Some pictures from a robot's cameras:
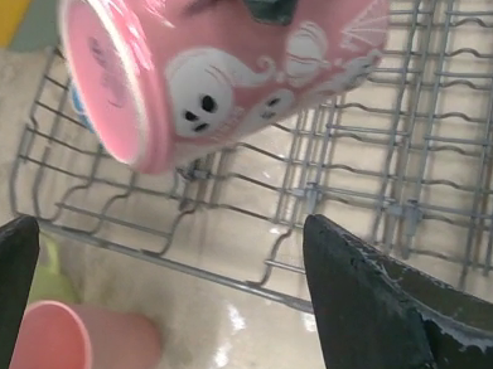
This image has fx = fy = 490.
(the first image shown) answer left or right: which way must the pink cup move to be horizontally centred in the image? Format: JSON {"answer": "right"}
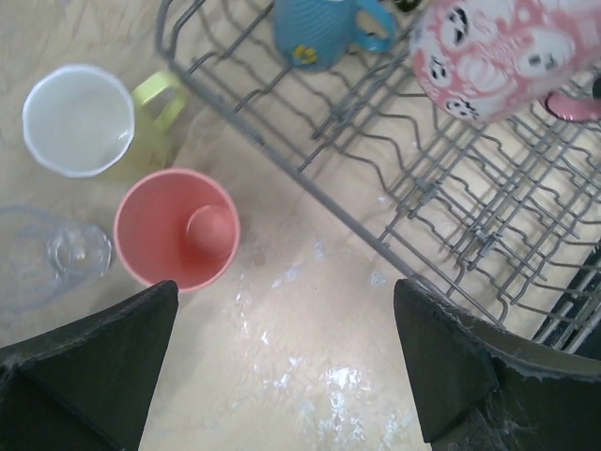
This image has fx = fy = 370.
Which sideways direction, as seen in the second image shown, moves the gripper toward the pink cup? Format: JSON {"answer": "left"}
